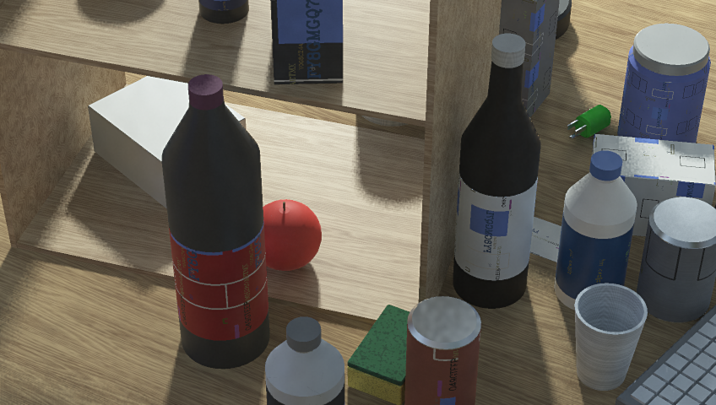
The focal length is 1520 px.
Of the can @ (679, 260) and the spot at pixel (82, 172), the one sitting further away is the spot at pixel (82, 172).
Of the spot at pixel (609, 113) and the cup @ (604, 348), the one sitting further away is the spot at pixel (609, 113).
The z-distance from the camera to the bottle @ (497, 187) is 4.7 feet.
Taking depth into account, the can @ (679, 260) and the cup @ (604, 348) are 0.4 feet apart.
